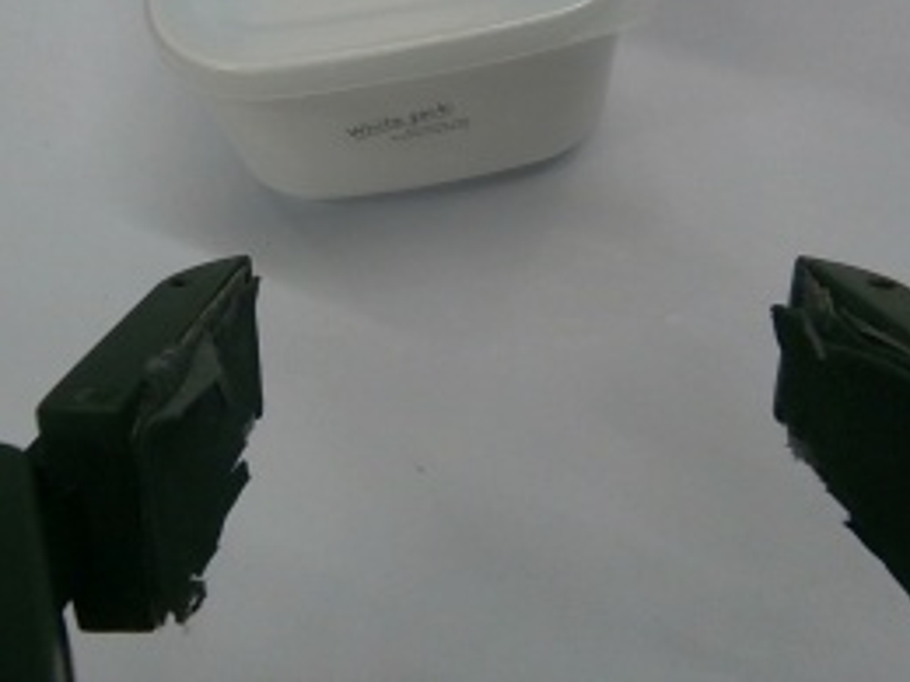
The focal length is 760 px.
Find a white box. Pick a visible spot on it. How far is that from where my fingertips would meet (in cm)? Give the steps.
Where the fingertips would meet: at (513, 306), depth ≈ 11.2 cm
White box: at (397, 1), depth ≈ 16.1 cm
Forward = object depth − fingertip depth = 16.1 − 11.2 = 4.9 cm
Right of the fingertips ≈ -2.1 cm
Down from the fingertips ≈ -6.2 cm
Total distance = √(forward² + right² + down²) = √(4.9² + (-2.1)² + (-6.2)²) = 8.2 cm
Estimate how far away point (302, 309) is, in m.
0.201
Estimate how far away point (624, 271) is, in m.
0.197
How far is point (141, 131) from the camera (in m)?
0.234
